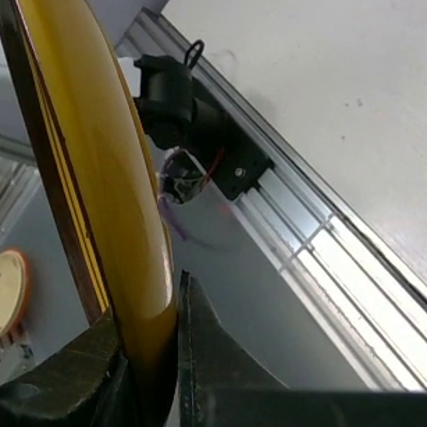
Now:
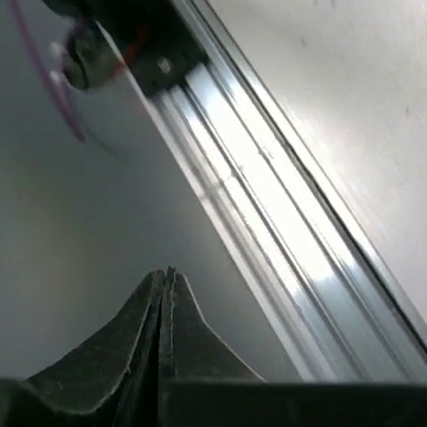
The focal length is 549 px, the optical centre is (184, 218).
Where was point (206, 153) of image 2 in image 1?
[280, 234]
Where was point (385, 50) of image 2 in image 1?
[406, 131]
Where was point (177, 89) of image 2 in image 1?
[252, 190]
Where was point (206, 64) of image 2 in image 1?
[272, 168]
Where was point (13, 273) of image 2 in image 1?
hidden
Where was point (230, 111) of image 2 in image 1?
[295, 199]
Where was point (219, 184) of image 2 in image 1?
[292, 256]
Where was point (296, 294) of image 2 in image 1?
[368, 335]
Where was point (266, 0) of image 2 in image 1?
[310, 112]
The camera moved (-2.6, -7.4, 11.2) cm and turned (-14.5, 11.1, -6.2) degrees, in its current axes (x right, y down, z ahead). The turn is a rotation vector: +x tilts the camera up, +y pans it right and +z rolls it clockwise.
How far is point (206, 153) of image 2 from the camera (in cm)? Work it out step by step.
In image 1: (280, 234)
Lens distortion: small
Without the rotation = (280, 234) rotated by (14.5, -11.1, 6.2) degrees = (179, 98)
Disparity in y = 98 − 153 = -55 px
Pixels from centre = 98 − 218 = -120 px
Depth = (focal length × move down − pixels from centre × move ahead) ÷ disparity = (549 × (-7.4) − (-120) × 11.2) ÷ (-55) = (-4062.6 − (-1344)) ÷ (-55) = -2718.6 ÷ (-55) = 49.4 cm
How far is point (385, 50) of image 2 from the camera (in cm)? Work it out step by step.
In image 1: (406, 131)
Lens distortion: small
Without the rotation = (406, 131) rotated by (14.5, -11.1, 6.2) degrees = (316, 9)
Disparity in x = 316 − 385 = -69 px
Pixels from centre = 316 − 184 = 132 px
Depth = (focal length × move right − pixels from centre × move ahead) ÷ disparity = (549 × (-2.6) − 132 × 11.2) ÷ (-69) = (-1427.4 − 1478.4) ÷ (-69) = -2905.8 ÷ (-69) = 42.1 cm
